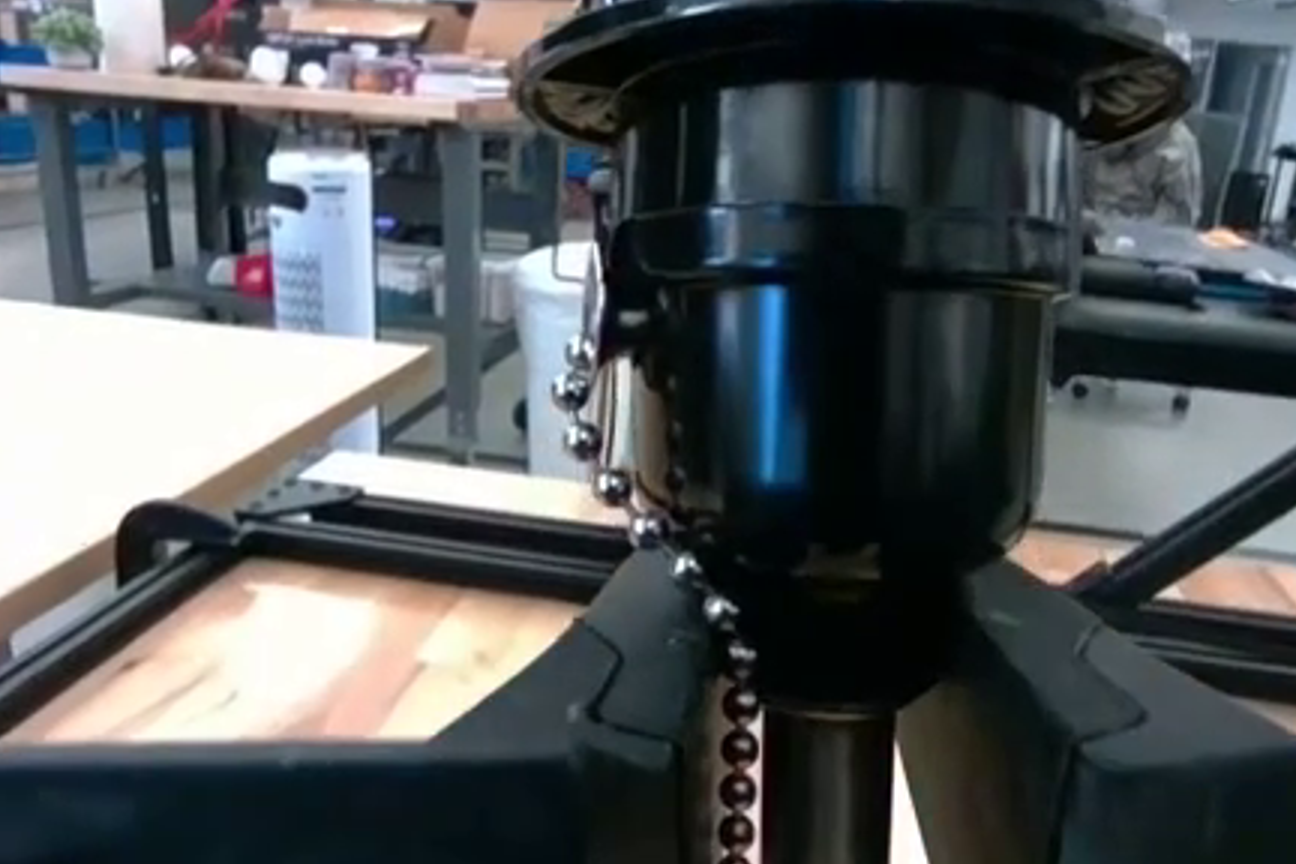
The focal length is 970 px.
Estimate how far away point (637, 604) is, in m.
0.078
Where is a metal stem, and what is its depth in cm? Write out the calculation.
Location: (826, 751)
Edges: (766, 807), (889, 807)
Apparent size = 889 − 766 = 123 px
True size ≈ 1.1 cm
Depth = focal length × true size / apparent size = 970 × 1.1 / 123 = 8.7 cm
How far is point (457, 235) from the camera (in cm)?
247.6
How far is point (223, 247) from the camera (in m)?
3.199
